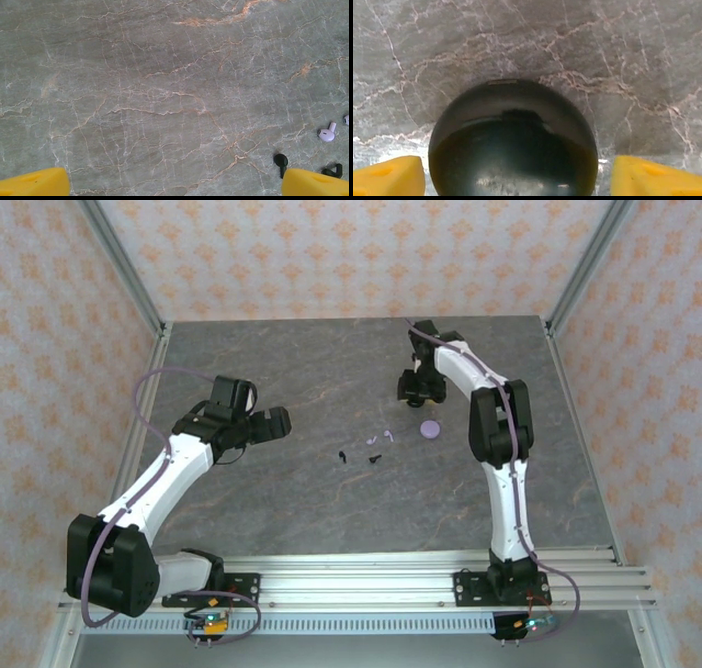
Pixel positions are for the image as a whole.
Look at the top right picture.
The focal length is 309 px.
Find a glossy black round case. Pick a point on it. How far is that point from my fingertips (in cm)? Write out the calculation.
Where the fingertips would meet: pixel (517, 168), depth ≈ 9.3 cm
Glossy black round case: pixel (513, 158), depth ≈ 7.9 cm
Ahead = object depth - fingertip depth = 7.9 - 9.3 = -1.4 cm
Right of the fingertips ≈ -0.1 cm
Down from the fingertips ≈ -0.8 cm
Distance = √(ahead² + right² + down²) = √((-1.4)² + (-0.1)² + (-0.8)²) = 1.6 cm
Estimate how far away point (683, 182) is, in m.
0.07
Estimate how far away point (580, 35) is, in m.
0.09
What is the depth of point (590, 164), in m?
0.08
